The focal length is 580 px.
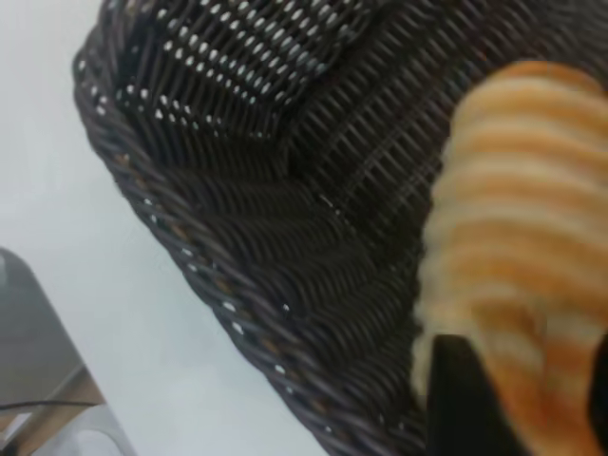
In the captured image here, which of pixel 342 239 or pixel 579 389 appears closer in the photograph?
pixel 579 389

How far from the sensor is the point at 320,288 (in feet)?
0.68

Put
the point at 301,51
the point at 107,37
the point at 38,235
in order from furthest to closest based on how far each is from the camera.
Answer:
1. the point at 38,235
2. the point at 301,51
3. the point at 107,37

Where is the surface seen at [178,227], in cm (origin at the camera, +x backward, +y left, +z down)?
(-17.3, 3.6, -0.2)

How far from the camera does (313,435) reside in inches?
6.01

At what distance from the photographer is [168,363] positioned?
0.908 feet

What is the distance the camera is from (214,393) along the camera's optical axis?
26.7cm

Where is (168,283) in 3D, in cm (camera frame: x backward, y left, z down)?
(-28.6, 6.5, 2.5)

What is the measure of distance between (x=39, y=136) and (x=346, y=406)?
0.26 meters

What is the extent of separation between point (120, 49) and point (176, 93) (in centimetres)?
2.9

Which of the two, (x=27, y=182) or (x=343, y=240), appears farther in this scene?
(x=27, y=182)

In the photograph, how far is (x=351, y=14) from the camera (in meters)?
0.26

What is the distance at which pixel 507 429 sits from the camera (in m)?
0.09

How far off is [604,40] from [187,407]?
237 millimetres

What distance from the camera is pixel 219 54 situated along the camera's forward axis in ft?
0.77

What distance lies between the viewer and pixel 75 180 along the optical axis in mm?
317

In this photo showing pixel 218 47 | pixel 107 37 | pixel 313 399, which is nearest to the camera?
pixel 313 399

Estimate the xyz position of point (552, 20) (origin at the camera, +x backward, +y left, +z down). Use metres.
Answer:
(-0.239, -0.104, -0.087)

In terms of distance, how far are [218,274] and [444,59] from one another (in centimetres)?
14.8

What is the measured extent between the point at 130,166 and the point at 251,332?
66 millimetres

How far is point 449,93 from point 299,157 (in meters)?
0.07

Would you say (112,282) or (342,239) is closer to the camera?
(342,239)

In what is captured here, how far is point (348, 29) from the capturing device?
258mm
